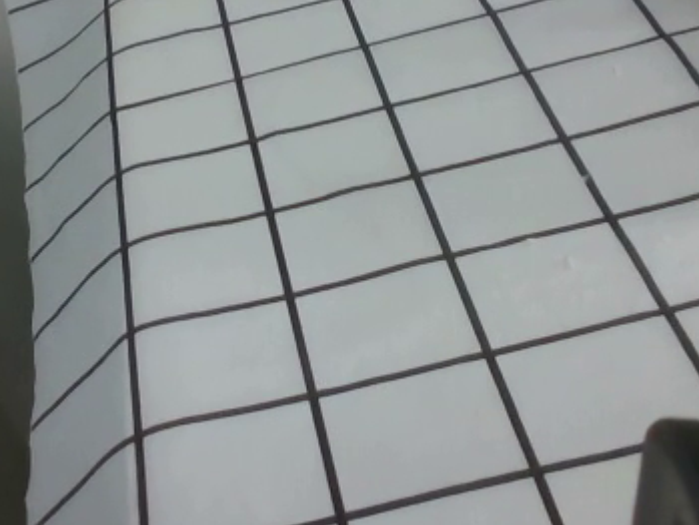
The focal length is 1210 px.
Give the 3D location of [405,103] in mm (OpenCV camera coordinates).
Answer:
(24, -69, 528)

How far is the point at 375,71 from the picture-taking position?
549mm

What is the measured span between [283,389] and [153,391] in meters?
0.047

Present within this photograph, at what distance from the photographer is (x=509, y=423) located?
39.7 cm

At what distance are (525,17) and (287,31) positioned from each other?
112mm

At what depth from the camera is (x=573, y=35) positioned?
0.546 m

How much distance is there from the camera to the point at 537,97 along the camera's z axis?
0.518 m

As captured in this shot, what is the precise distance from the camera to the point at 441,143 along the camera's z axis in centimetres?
50.4

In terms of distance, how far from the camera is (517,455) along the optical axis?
38.7 centimetres

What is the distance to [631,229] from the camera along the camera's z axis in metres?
0.453

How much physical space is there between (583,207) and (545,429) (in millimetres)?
106

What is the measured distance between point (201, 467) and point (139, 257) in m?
0.110

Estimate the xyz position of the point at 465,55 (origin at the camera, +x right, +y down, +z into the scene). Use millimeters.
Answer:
(52, -93, 547)

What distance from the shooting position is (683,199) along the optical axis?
461 millimetres

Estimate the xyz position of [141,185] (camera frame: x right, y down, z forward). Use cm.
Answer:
(-8.8, -3.2, 50.9)

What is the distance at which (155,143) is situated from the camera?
530 mm

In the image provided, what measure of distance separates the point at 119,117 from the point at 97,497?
20.7cm

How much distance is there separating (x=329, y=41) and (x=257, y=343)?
0.191 m
